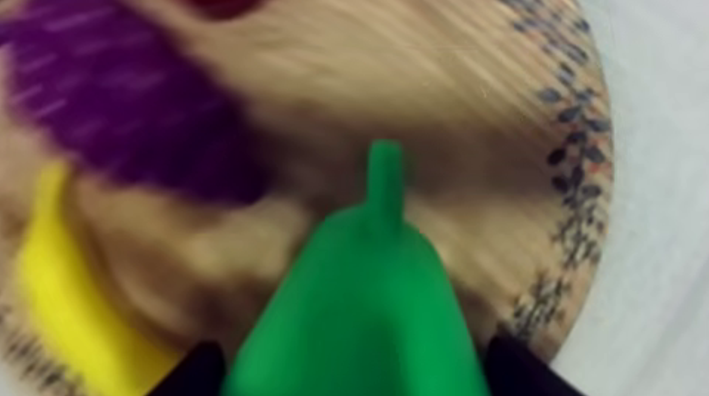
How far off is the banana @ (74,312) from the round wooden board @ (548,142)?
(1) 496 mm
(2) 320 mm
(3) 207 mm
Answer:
(3)
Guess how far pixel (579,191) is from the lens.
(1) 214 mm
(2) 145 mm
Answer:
(1)
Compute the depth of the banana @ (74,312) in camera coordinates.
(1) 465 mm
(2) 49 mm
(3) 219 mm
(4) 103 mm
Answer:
(3)
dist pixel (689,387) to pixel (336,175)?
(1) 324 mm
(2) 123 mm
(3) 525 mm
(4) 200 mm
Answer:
(4)
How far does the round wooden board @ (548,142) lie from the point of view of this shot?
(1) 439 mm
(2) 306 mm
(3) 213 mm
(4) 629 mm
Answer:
(3)
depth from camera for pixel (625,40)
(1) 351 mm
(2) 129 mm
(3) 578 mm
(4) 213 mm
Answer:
(4)
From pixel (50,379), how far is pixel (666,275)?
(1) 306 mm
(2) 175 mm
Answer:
(1)
